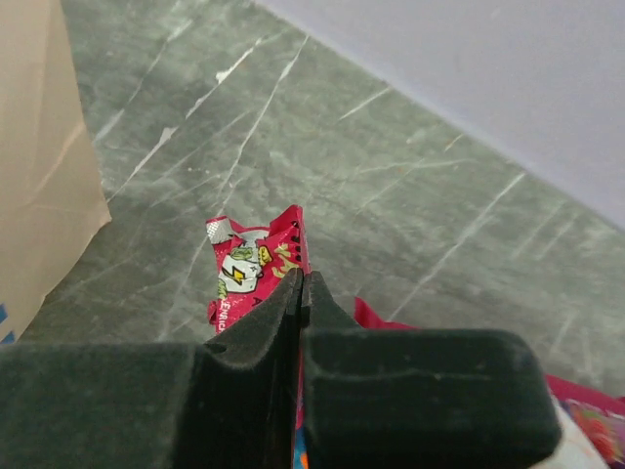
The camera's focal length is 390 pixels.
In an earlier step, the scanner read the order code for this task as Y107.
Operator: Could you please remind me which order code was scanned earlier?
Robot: The order code scanned earlier was Y107.
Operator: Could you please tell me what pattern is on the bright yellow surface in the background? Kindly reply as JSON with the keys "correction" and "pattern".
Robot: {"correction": "The surface is grey, not bright yellow.", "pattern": "white marble-like veins"}
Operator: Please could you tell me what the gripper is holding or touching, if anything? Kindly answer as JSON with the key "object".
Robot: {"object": "a shiny pink-red packet with yellow and white graphics"}
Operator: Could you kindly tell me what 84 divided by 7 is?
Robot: 84 divided by 7 is 12.
Operator: Is it more than 22 cm from the camera to the spot at 130,134? Return a boolean.
Robot: true
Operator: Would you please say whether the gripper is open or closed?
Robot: The gripper is closed, with its fingers brought together.
